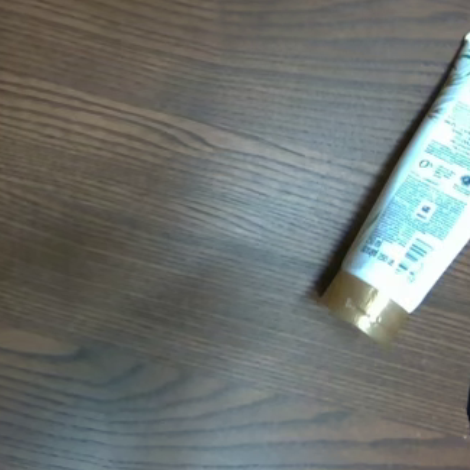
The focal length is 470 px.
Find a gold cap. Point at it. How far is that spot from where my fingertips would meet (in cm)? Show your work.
Where the fingertips would meet: pixel (209, 379), depth ~ 9.5 cm
Gold cap: pixel (355, 300), depth ~ 27.5 cm
Ahead = object depth - fingertip depth = 27.5 - 9.5 = 18.0 cm
Right of the fingertips ~ 8.3 cm
Down from the fingertips ~ 1.7 cm
Total distance = sqrt(ahead**2 + right**2 + down**2) = sqrt(18.0**2 + 8.3**2 + 1.7**2) = 19.9 cm
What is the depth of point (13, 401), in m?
0.31
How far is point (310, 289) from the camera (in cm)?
31.4
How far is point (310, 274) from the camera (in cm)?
31.4
